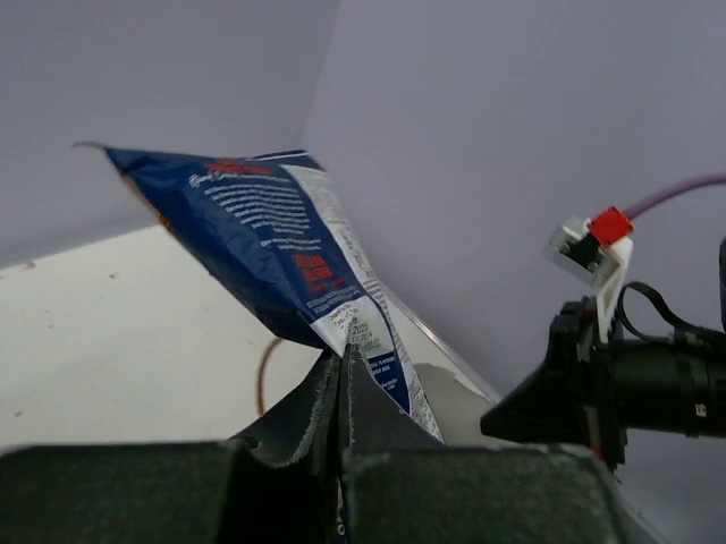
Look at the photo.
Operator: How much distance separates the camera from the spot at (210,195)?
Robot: About 122 mm.
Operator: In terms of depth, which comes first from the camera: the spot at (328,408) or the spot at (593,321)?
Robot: The spot at (328,408).
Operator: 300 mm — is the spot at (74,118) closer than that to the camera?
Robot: Nope.
